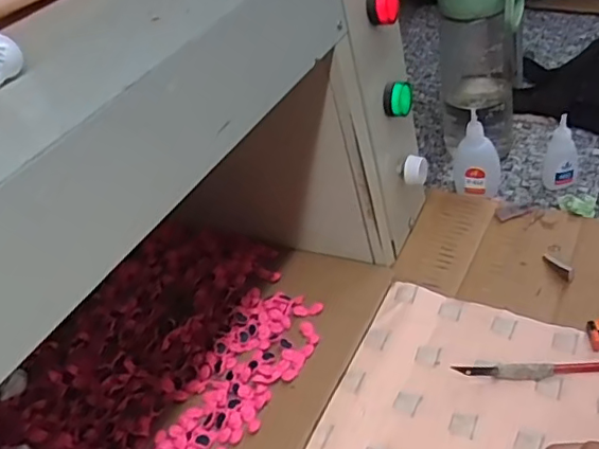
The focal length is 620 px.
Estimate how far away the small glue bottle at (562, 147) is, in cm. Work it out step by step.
Opposite edges: (562, 114), (561, 189)
Real span ≈ 7.1 cm
Span in the image = √((562 - 561)² + (189 - 114)²) = 75 px
Depth = focal length · real span / span in the image = 620 · 7.1 / 75 = 58.7 cm
